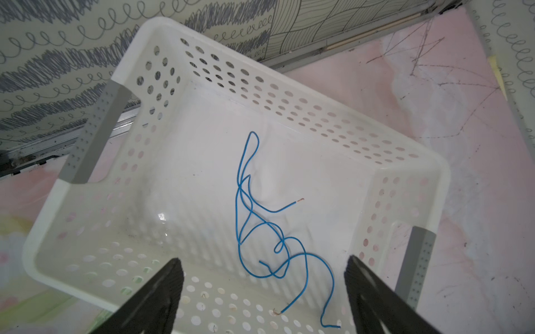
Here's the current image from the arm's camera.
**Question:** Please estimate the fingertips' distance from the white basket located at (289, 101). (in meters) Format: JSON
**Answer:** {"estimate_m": 0.144}

